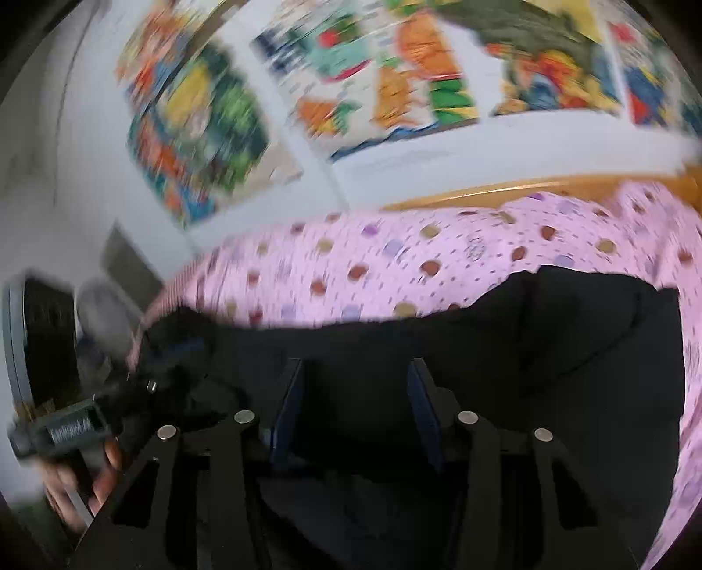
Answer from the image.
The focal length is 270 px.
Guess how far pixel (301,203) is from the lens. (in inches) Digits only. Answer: 19.7
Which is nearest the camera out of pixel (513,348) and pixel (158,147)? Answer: pixel (513,348)
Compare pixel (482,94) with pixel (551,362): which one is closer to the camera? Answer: pixel (551,362)
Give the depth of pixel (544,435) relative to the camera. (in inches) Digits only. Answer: 2.3
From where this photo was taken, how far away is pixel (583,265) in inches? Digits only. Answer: 5.6
